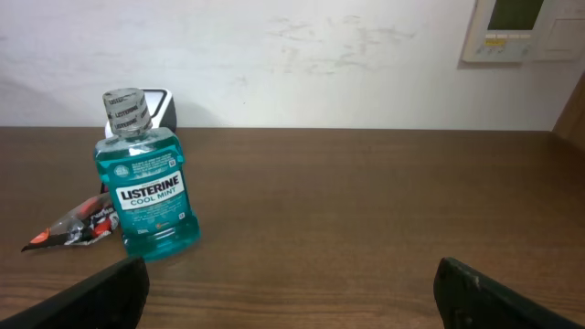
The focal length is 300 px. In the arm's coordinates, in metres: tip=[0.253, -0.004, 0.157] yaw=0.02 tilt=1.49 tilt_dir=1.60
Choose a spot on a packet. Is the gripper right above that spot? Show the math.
Packet: at (90, 222)
Going straight down, the gripper lands: below the picture
Gap right in the picture ≈ -0.225 m
Gap up in the picture ≈ 0.186 m
Picture right, in the arm's axes = (cos(yaw), sin(yaw)) = (cos(0.02), sin(0.02)) = (1.000, 0.020)
Picture up, in the arm's axes = (-sin(yaw), cos(yaw)) = (-0.020, 1.000)
Move = gap right × picture right + gap up × picture up = -0.225 × (1.000, 0.020) + 0.186 × (-0.020, 1.000) = (-0.229, 0.181) m
Target = tip + move = (0.253, -0.004) + (-0.229, 0.181) = (0.024, 0.177) m
Distance to move = √((-0.229)² + 0.181²) = 0.292 m
Lined up (within 0.02 m)? 0.292 ≥ 0.02, so no
